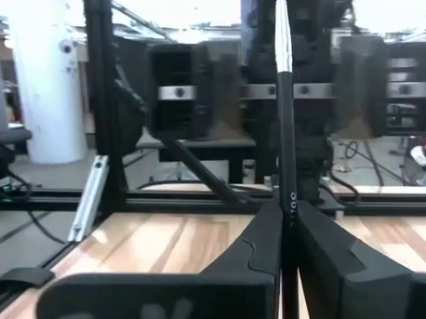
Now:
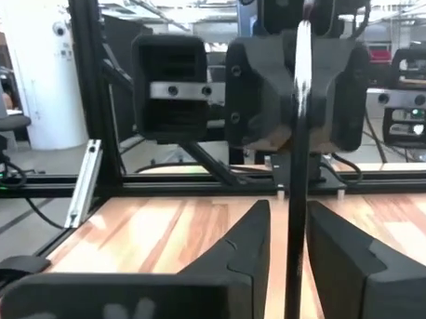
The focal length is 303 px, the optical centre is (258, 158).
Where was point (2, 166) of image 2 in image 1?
[8, 178]
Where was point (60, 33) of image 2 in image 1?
[67, 50]
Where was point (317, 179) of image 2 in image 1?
[316, 199]
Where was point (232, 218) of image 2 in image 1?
[232, 235]
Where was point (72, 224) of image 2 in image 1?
[75, 238]
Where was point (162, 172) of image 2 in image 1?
[163, 189]
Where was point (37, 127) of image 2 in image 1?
[37, 141]
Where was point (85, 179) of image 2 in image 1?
[90, 194]
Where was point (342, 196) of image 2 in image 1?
[340, 217]
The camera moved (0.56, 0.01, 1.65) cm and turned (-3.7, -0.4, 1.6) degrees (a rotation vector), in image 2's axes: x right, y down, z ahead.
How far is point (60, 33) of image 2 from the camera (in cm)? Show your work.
In image 1: (67, 50)
Lens distortion: small
Corrected for the turn = (67, 50) rotated by (3.7, 0.4, -1.6) degrees = (62, 33)
Parallax in x = 62 − 60 = 2 px, too small to triangulate
Depth by eye ≈ 342.3 cm
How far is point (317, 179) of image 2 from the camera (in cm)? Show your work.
In image 1: (316, 199)
Lens distortion: small
Corrected for the turn = (316, 199) rotated by (3.7, 0.4, -1.6) degrees = (319, 178)
Parallax in x = 319 − 317 = 2 px, too small to triangulate
Depth by eye ≈ 54.8 cm
